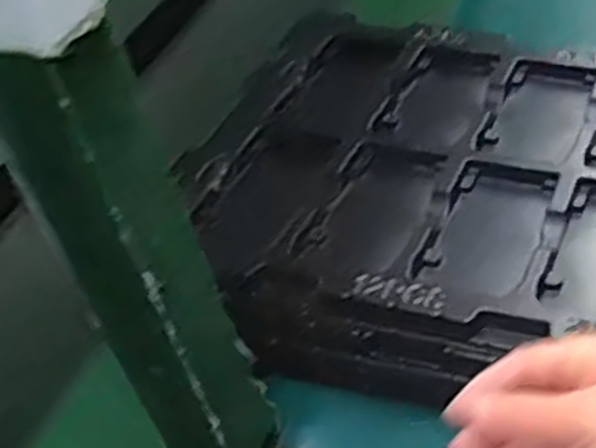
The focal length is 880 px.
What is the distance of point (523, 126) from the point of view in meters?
0.687

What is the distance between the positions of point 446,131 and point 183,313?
32.0 centimetres

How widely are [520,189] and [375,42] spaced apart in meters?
0.239

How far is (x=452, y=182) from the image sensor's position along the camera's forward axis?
64.4 cm

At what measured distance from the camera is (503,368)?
38.6 centimetres

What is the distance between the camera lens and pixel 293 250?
0.613m

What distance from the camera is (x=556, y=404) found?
0.360 m

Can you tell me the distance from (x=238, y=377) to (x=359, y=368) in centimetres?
10.5

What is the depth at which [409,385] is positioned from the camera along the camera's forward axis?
0.561m

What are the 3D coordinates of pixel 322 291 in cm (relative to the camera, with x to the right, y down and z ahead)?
(1.7, 4.3, 57.0)

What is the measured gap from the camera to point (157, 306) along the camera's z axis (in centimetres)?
41.9

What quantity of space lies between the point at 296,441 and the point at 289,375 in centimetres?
5.1

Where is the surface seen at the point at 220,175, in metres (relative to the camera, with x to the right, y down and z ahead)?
(-0.053, -0.034, 0.681)

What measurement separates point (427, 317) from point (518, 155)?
0.614 ft

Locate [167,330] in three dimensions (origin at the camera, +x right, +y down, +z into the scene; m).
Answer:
(-0.059, 0.050, 0.429)

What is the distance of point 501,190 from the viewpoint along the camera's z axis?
25.03 inches

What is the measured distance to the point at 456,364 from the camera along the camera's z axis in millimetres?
543

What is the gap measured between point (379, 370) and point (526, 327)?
10.3 centimetres
